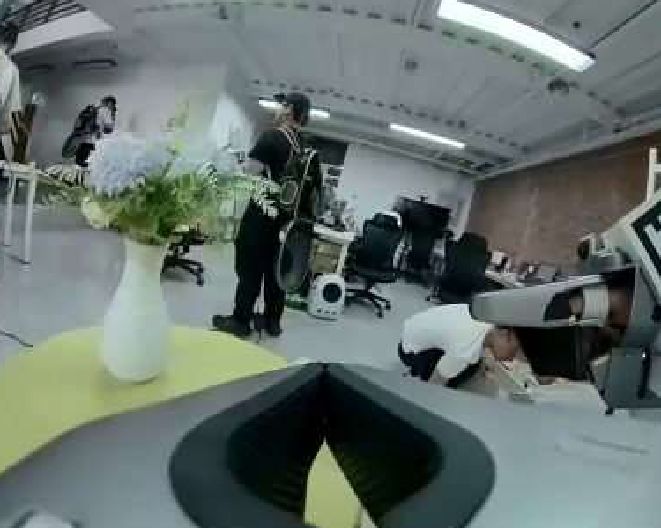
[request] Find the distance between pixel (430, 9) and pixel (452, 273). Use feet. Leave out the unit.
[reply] 8.6
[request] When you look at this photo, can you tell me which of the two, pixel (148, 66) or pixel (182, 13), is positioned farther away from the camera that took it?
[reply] pixel (148, 66)
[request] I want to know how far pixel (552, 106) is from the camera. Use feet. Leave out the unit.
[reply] 7.5
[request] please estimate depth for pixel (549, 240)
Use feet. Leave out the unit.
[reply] 9.4
